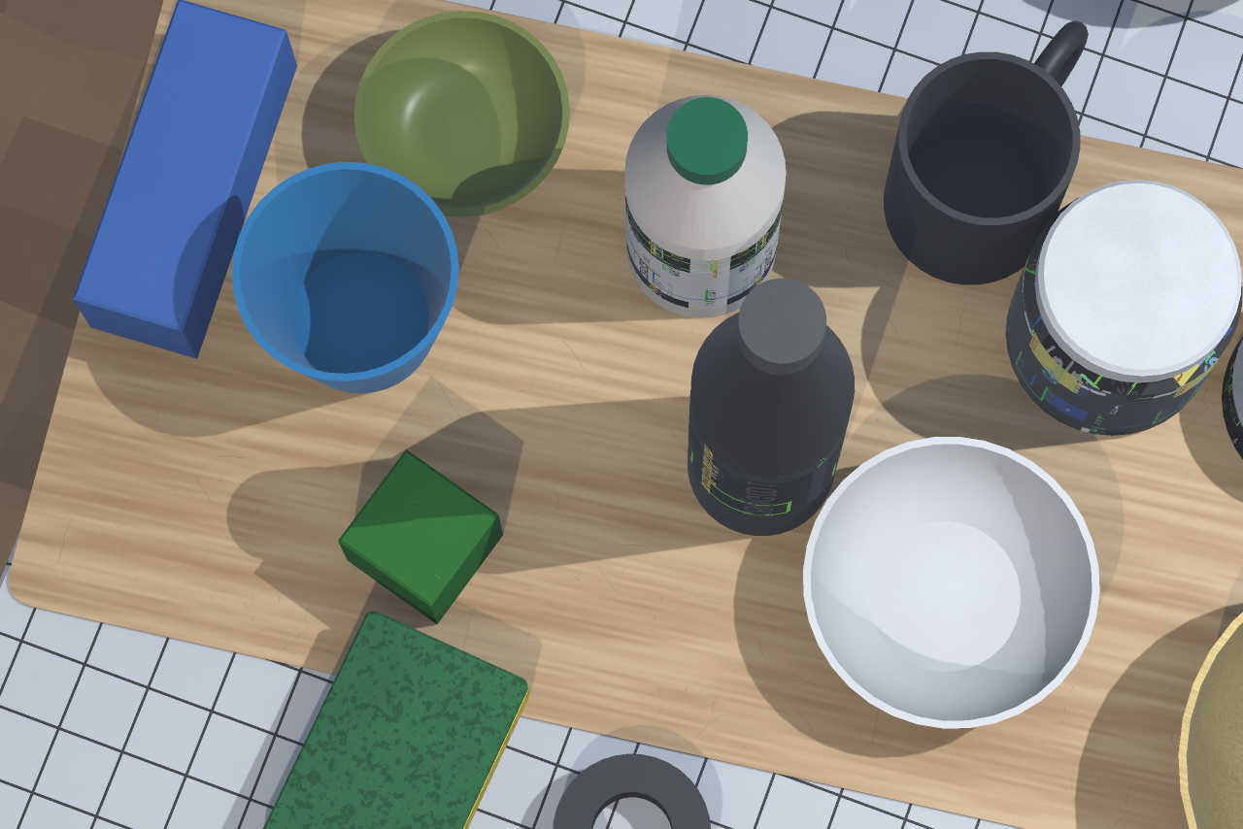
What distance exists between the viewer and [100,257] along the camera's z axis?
1.360 meters

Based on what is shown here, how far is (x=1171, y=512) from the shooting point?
1.382m

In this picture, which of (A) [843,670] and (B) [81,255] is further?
(B) [81,255]

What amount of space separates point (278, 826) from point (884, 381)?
30.3cm

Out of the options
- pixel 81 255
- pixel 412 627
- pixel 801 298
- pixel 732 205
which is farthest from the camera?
pixel 81 255

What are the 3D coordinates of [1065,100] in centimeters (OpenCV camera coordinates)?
(17.2, -12.2, 132.9)

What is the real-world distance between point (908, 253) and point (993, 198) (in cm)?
4.3

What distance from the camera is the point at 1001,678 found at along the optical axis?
4.447ft

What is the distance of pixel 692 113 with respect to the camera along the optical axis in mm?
1265

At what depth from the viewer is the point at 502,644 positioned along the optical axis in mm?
1372

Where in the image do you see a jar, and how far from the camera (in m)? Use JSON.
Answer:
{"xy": [1124, 307], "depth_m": 1.302}

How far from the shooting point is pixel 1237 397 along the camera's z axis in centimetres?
136.0

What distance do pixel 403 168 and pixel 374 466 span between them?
0.407ft

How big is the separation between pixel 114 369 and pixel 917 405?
328 mm

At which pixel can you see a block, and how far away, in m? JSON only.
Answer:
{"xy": [186, 179], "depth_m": 1.367}

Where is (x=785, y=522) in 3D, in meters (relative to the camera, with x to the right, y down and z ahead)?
(0.065, 0.043, 1.361)

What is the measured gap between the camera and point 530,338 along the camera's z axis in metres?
1.401

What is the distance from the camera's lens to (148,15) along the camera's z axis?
2118 millimetres

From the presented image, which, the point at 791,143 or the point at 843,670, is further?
the point at 791,143
